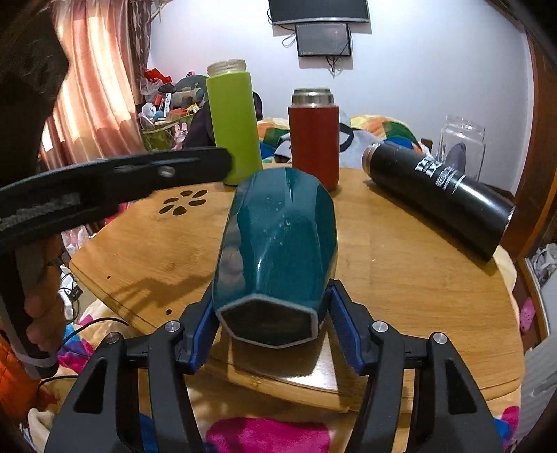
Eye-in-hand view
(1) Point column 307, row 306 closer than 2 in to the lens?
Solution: no
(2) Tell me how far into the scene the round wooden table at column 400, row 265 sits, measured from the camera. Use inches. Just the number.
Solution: 6.1
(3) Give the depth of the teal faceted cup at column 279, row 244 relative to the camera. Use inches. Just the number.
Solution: 3.4
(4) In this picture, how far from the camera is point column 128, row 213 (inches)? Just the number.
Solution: 11.3
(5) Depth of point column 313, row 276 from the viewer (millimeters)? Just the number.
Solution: 87
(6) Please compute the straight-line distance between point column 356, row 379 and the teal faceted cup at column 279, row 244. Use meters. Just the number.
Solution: 0.088
